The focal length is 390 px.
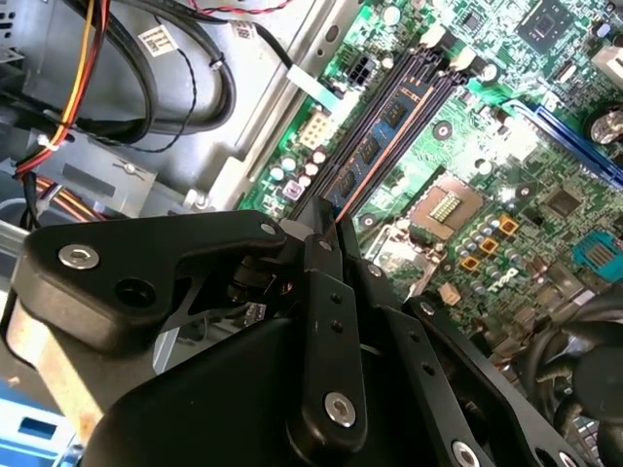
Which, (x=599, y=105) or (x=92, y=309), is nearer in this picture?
(x=92, y=309)

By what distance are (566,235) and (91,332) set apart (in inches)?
12.05

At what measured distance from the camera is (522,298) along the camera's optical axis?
1.007 ft

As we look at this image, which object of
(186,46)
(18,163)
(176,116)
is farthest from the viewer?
(176,116)

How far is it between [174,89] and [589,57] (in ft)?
0.777

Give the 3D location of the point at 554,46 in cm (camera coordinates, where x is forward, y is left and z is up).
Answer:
(20.9, -13.4, 10.2)

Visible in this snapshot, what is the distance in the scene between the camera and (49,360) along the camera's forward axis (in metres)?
0.065

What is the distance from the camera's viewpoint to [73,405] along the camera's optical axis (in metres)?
0.062

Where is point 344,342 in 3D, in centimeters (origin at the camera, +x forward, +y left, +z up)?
(7.7, -0.7, -2.2)

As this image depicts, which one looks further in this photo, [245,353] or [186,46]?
[186,46]

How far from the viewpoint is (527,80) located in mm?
218

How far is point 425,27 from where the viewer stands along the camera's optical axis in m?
0.202

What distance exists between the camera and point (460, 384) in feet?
0.319

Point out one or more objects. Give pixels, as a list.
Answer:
- ram (381,131)

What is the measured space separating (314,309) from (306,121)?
16.5 centimetres

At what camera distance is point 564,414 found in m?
0.226

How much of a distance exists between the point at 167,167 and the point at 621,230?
316mm

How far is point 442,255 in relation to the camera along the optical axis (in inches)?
10.95
